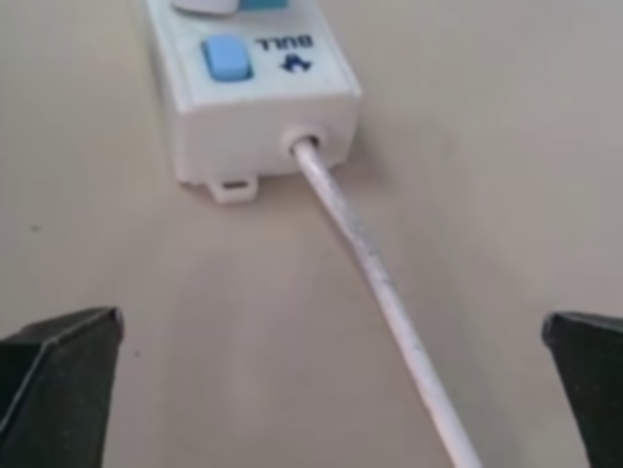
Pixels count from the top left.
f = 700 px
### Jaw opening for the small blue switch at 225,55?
1.4 cm

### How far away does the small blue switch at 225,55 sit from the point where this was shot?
20.9 cm

